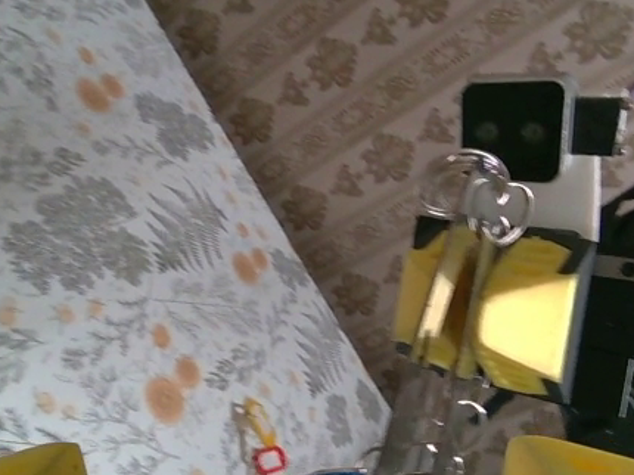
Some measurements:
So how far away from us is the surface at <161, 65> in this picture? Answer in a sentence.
The distance from the camera to the surface at <161, 65> comes out to 705 millimetres.
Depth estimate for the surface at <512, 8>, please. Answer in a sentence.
From the viewpoint of this photo, the surface at <512, 8> is 673 millimetres away.
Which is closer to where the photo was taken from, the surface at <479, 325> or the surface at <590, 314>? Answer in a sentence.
Weighing the surface at <479, 325> against the surface at <590, 314> for camera distance, the nearer is the surface at <479, 325>.
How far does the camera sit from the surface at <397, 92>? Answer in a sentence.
As far as I can tell, the surface at <397, 92> is 733 millimetres from the camera.
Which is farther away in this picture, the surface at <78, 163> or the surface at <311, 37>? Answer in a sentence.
When the surface at <78, 163> and the surface at <311, 37> are compared by camera distance, the farther is the surface at <311, 37>.
